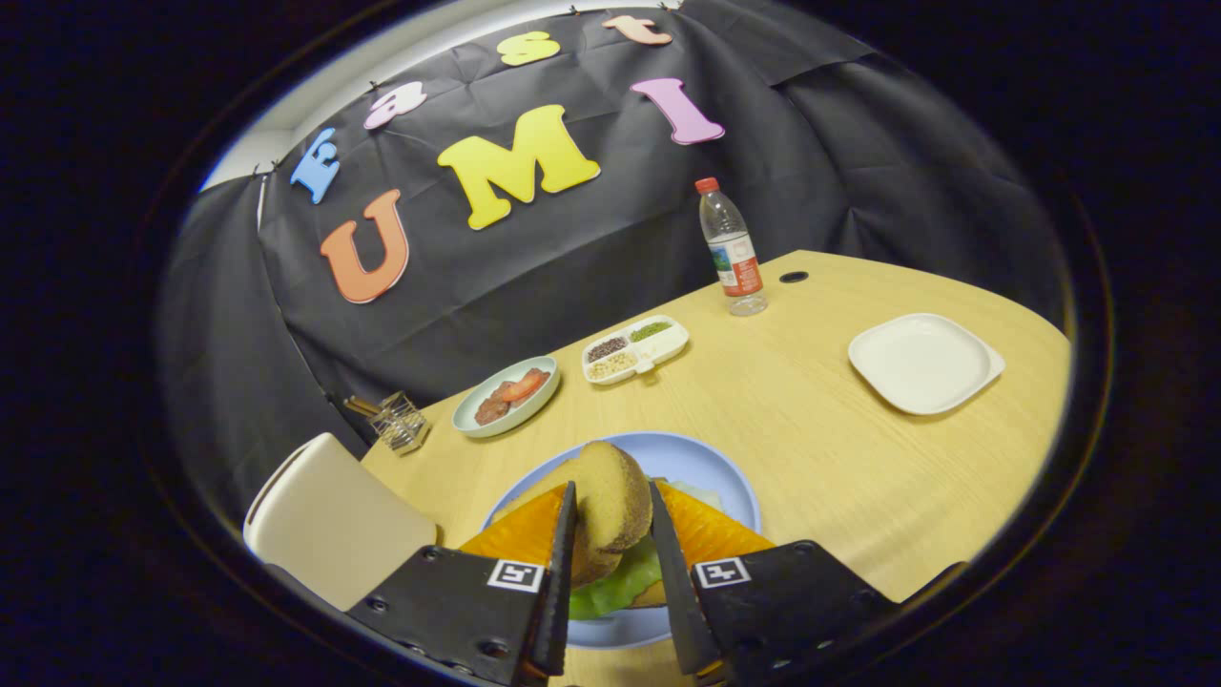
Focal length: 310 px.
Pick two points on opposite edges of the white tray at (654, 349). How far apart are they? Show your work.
Actual size ~ 17.2 cm
Opposite edges: (583, 373), (682, 327)
Apparent size = sqrt((682 - 583)**2 + (373 - 327)**2) = 109 px
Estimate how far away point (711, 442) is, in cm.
23.6
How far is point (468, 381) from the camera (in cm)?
74.5
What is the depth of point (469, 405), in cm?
49.0
